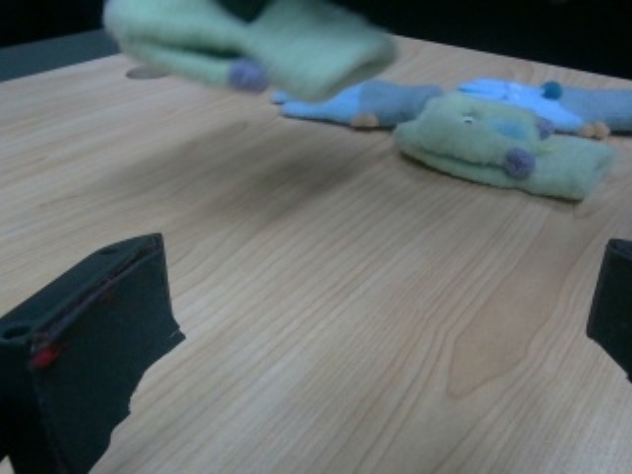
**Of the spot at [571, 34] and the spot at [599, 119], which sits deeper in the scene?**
The spot at [571, 34].

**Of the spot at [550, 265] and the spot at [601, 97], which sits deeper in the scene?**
The spot at [601, 97].

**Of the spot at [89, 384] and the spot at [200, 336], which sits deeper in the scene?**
The spot at [200, 336].

